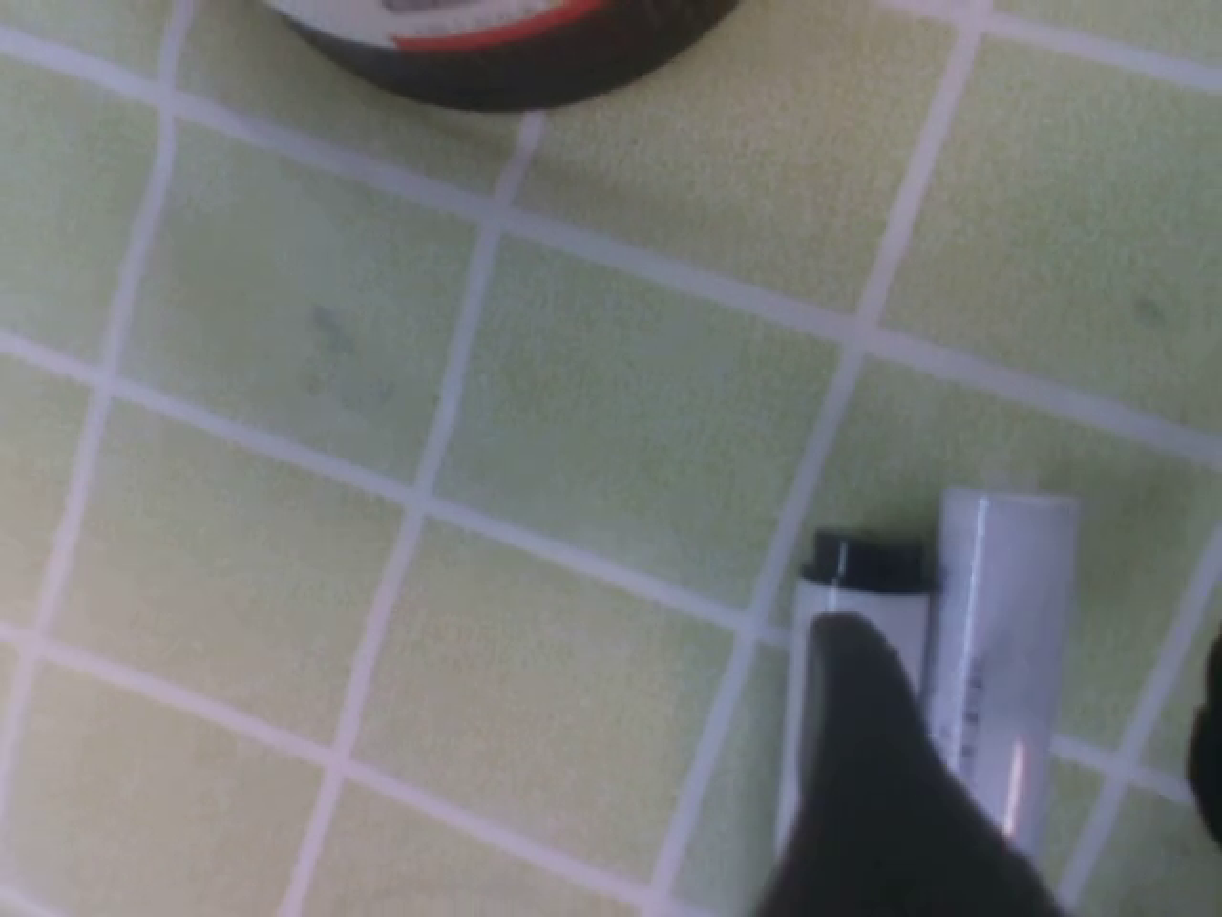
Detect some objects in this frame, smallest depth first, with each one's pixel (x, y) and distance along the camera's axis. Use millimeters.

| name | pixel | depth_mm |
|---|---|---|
| dark bottle | [455, 54] | 127 |
| white tube | [1005, 602] | 139 |

